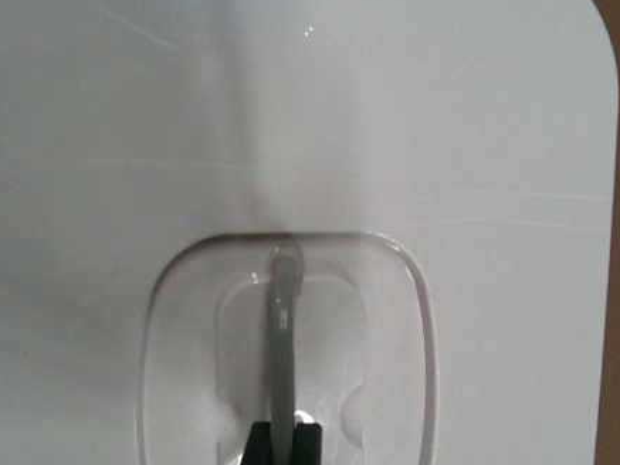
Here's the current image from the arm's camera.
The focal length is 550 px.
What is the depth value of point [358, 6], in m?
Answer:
About 0.167 m
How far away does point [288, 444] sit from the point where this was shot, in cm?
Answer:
About 14.7 cm
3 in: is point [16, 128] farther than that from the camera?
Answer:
Yes
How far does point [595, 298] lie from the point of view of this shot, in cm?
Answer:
About 19.2 cm
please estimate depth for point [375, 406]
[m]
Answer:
About 0.184 m
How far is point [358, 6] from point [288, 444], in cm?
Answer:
About 12.8 cm
